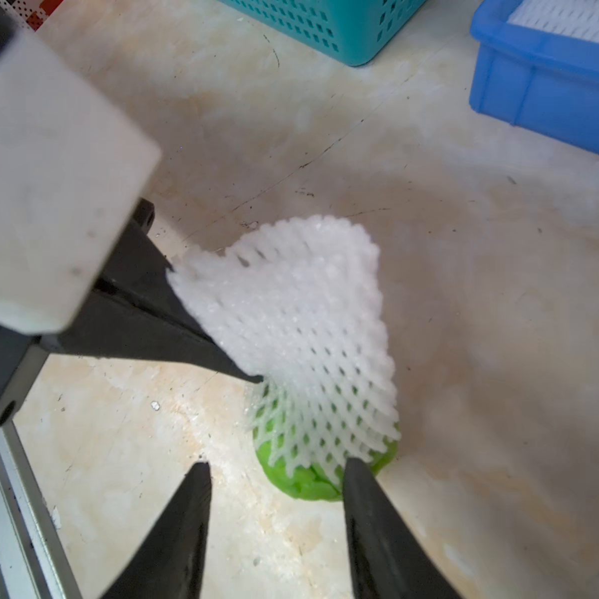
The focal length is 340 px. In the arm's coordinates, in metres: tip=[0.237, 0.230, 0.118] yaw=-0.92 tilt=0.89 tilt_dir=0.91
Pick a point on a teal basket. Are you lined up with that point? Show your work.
Teal basket: at (347, 28)
Spot straight below the gripper: (328, 463)
Error right in the picture ~ 0.036 m
Error up in the picture ~ 0.257 m
Picture right, in the arm's axes = (cos(yaw), sin(yaw)) = (cos(-0.92), sin(-0.92)) = (0.606, -0.796)
Picture up, in the arm's axes = (-sin(yaw), cos(yaw)) = (0.796, 0.606)
Move = error right * picture right + error up * picture up = 0.036 * (0.606, -0.796) + 0.257 * (0.796, 0.606) = (0.226, 0.127) m
Target = tip + move = (0.237, 0.230) + (0.226, 0.127) = (0.463, 0.357) m
Length of the move = sqrt(0.226**2 + 0.127**2) = 0.259 m
Lined up (within 0.02 m)? 0.259 >= 0.02, so no
